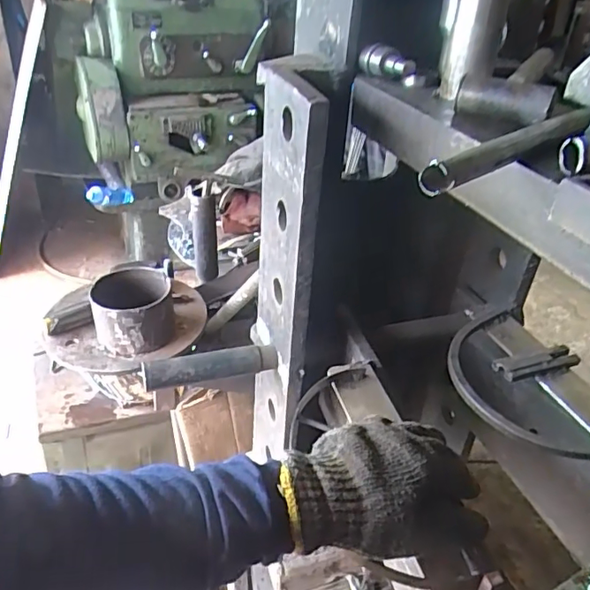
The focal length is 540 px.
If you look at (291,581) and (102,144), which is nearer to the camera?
(291,581)

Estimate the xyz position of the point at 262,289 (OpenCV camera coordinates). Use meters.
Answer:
(-0.041, -0.007, 0.675)

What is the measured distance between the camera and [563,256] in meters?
0.33

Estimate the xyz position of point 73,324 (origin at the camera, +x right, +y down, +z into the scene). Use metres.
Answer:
(-0.328, 0.044, 0.786)

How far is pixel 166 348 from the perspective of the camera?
76.4 cm

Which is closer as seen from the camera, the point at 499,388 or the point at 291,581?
the point at 499,388

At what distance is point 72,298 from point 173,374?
1.043 ft

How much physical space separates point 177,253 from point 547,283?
200.4 centimetres

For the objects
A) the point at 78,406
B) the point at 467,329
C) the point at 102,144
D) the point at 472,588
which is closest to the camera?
the point at 472,588

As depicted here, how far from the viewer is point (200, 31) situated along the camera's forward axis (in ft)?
7.14

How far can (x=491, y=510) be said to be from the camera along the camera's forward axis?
157.3cm

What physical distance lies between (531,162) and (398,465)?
0.748 feet

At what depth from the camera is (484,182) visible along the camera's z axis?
37.7 centimetres

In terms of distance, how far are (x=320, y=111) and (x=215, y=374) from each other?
0.33 m

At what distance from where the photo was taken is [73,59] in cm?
204.1

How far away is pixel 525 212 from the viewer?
351mm

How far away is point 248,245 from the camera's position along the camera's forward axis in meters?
1.09

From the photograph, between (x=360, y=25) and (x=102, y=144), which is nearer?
(x=360, y=25)

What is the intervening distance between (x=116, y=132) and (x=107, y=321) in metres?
1.64

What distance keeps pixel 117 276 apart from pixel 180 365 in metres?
0.24

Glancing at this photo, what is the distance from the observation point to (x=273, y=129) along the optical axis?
21.74 inches

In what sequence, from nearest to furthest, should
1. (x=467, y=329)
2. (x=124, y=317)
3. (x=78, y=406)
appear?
(x=467, y=329), (x=124, y=317), (x=78, y=406)

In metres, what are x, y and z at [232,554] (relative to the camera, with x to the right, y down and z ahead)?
(-0.041, 0.170, 0.351)
